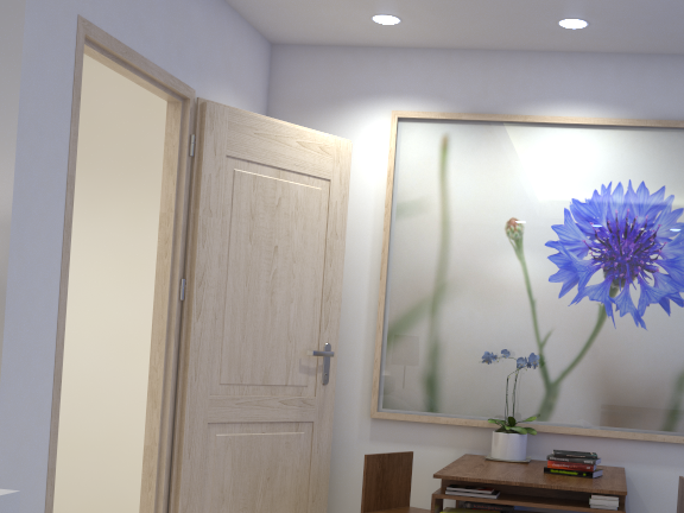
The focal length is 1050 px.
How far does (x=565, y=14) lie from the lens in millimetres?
4402

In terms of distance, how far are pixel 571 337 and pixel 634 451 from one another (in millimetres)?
598

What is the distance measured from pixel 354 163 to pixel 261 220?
2.40 feet

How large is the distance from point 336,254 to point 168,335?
3.16 ft

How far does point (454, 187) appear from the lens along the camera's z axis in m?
4.98

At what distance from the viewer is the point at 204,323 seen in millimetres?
4362

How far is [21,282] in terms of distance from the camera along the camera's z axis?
3230 millimetres

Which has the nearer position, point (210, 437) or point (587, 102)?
point (210, 437)

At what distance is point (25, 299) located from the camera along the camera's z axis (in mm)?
3251

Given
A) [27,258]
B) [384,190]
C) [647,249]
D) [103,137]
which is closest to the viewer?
[27,258]

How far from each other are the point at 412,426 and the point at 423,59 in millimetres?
1742

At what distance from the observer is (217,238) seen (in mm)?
4416

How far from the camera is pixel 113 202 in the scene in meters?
5.41

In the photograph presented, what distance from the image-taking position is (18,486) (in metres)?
3.23

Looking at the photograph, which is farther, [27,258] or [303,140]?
[303,140]

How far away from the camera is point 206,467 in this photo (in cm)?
436

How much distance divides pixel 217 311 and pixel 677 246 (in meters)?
2.07

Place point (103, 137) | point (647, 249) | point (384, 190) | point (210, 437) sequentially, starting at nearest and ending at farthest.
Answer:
point (210, 437), point (647, 249), point (384, 190), point (103, 137)

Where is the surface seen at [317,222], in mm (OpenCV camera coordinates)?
(-107, -150, 4820)

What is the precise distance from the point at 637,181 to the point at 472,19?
3.43ft

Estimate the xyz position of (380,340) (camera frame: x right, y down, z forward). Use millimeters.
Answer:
(182, 396, 4977)

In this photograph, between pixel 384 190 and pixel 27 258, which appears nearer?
pixel 27 258

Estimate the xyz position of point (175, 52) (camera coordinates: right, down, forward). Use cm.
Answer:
(-63, -77, 422)
